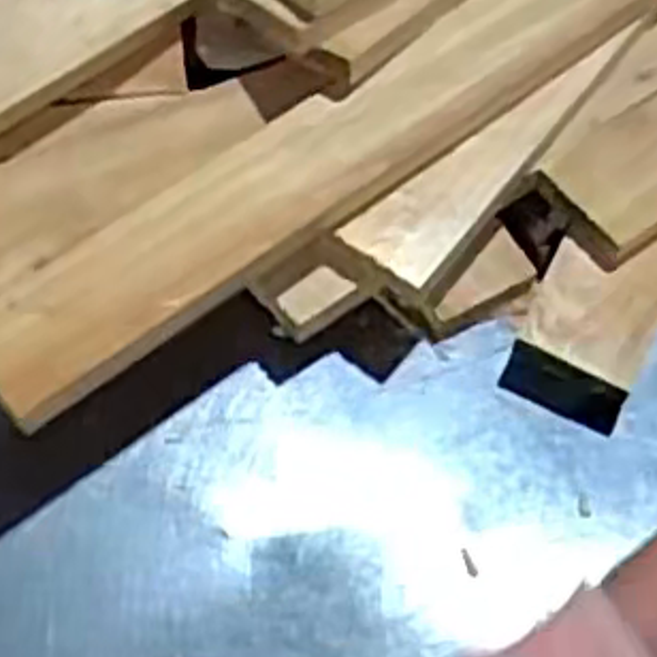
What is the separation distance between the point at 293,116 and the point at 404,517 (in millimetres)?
231

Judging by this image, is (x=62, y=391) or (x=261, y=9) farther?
(x=261, y=9)

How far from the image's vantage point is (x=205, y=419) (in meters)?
0.704

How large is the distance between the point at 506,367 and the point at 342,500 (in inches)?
4.77

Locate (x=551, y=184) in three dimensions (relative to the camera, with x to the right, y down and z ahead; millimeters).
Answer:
(130, -84, 729)

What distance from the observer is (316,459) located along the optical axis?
27.37 inches

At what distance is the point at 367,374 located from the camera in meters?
0.728

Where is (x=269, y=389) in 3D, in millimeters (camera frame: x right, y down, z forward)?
(-33, 34, 719)

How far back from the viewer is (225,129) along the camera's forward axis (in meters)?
0.718

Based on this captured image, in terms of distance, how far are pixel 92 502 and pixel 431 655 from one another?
191 millimetres

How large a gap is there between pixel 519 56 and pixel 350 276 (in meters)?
0.170

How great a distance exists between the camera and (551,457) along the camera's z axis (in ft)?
2.286

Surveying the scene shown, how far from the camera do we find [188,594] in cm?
64.7

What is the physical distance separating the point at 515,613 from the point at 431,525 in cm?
6.1

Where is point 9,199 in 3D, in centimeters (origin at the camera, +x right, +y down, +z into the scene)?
(-16.7, -6.8, 66.1)

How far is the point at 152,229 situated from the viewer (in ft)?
2.200

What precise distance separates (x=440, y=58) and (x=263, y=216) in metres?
0.154

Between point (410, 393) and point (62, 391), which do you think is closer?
point (62, 391)

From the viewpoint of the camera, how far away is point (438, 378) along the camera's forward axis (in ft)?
2.385

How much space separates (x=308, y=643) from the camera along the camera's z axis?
0.640m
